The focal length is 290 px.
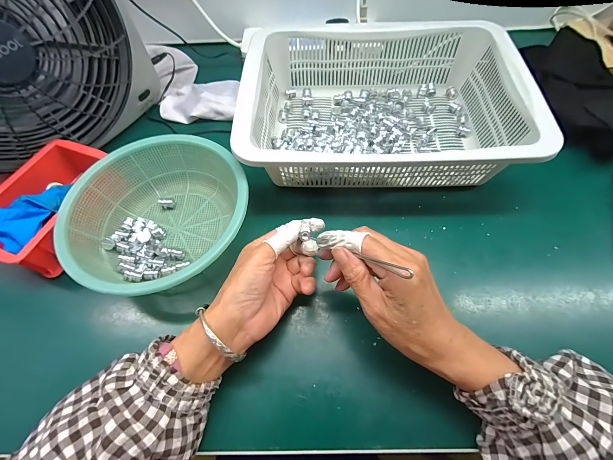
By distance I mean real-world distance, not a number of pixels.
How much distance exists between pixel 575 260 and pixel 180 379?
1.352ft

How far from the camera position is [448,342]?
20.9 centimetres

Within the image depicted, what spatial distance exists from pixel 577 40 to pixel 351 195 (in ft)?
1.37

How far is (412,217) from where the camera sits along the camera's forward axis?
1.145 feet

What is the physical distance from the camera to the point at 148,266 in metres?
0.32

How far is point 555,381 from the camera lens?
20.7cm

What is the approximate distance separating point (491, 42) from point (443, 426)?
44.7 cm

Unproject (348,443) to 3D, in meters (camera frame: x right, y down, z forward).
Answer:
(0.035, 0.178, 0.243)

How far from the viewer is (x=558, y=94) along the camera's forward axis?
1.307 ft

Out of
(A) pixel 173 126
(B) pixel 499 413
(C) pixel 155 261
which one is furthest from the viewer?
(A) pixel 173 126

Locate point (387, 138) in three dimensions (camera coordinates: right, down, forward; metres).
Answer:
(0.109, -0.122, 0.391)

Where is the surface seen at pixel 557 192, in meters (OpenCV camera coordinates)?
(0.318, -0.048, 0.369)

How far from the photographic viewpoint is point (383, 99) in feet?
1.44

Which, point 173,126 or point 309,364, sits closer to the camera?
point 309,364

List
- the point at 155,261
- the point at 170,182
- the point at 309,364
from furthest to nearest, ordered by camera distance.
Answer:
the point at 170,182
the point at 155,261
the point at 309,364

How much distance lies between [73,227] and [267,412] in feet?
0.88

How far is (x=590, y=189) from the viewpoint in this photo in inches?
14.46

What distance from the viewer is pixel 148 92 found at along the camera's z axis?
17.68 inches

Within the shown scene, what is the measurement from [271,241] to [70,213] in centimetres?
22.2

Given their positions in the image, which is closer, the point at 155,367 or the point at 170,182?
the point at 155,367

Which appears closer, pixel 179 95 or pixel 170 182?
pixel 170 182

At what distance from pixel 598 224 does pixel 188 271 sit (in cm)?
45.5

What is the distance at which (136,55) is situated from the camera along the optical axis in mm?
401
